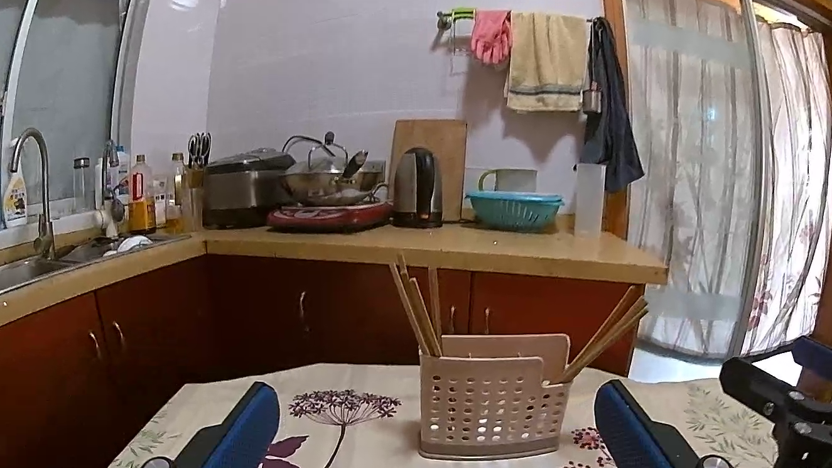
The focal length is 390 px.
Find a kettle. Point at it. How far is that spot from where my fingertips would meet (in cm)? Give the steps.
Where the fingertips would meet: pixel (437, 379), depth ~ 13.1 cm
Kettle: pixel (419, 177), depth ~ 103.8 cm
Forward = object depth - fingertip depth = 103.8 - 13.1 = 90.7 cm
Right of the fingertips ~ -5.2 cm
Down from the fingertips ~ -31.0 cm
Distance = sqrt(forward**2 + right**2 + down**2) = sqrt(90.7**2 + (-5.2)**2 + (-31.0)**2) = 96.0 cm
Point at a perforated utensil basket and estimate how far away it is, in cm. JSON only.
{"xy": [488, 404], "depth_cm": 42.2}
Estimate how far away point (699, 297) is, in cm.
137.8
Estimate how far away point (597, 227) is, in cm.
102.1
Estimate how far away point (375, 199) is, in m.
1.145
